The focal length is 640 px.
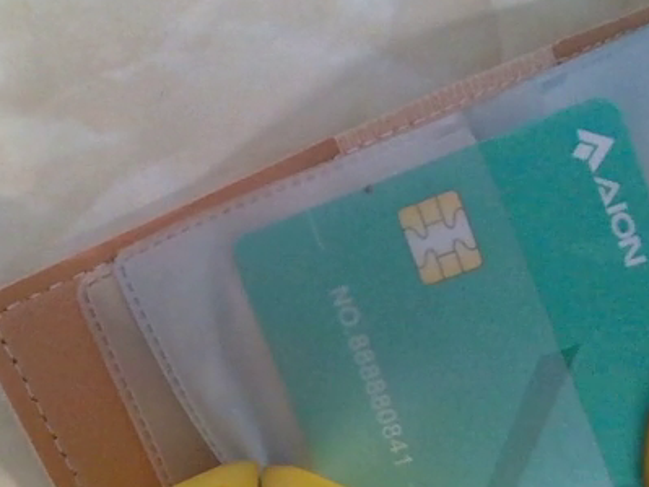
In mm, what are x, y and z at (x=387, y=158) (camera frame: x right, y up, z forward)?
(9, 13, 97)

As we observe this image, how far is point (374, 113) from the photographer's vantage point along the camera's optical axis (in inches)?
4.18

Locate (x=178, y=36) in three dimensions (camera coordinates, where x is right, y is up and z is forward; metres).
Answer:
(-0.021, 0.030, 0.092)

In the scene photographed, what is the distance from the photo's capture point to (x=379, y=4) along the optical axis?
4.17 inches

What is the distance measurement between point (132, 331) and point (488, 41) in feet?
0.255

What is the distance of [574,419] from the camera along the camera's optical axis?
91 mm

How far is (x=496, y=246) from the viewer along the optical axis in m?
0.089

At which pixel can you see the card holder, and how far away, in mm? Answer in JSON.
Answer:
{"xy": [47, 375], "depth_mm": 85}

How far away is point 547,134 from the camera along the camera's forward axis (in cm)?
8.8

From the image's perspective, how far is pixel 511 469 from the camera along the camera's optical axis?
9.2 cm

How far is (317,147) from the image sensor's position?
0.102 meters

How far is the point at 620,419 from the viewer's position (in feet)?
0.299

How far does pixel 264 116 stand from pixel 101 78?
0.025 m

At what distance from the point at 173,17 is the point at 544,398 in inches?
2.95
